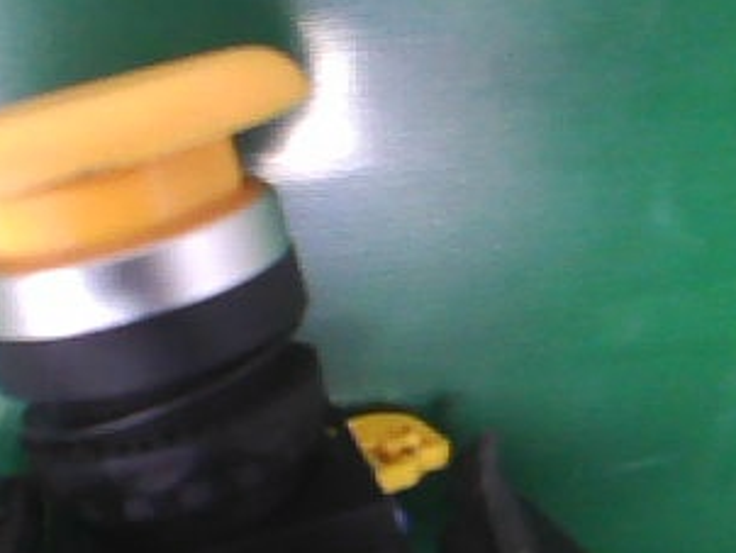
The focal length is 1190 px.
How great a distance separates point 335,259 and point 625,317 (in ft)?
0.108

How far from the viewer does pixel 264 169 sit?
126mm

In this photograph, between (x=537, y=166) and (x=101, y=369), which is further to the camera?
(x=537, y=166)

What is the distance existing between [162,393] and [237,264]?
0.013m

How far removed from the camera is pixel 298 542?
10.5 centimetres

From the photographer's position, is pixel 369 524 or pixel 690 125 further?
pixel 690 125

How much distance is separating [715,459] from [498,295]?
1.25 inches

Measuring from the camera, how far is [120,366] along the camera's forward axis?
101mm

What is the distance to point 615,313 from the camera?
0.442 ft

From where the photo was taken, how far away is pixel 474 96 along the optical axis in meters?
0.128

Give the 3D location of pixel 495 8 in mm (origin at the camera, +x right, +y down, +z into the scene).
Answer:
(13, -28, 127)

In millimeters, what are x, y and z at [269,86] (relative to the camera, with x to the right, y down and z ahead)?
(-8, -16, 103)

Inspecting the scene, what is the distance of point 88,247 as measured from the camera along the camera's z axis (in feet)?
0.333

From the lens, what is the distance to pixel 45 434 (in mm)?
105

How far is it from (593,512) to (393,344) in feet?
0.101

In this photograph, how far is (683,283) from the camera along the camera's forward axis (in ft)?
0.444

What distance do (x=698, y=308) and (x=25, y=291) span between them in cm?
7.5

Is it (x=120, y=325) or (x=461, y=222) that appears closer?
(x=120, y=325)

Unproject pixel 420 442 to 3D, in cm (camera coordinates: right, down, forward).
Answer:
(0.5, 1.7, 12.6)

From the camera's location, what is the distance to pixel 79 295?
0.100m
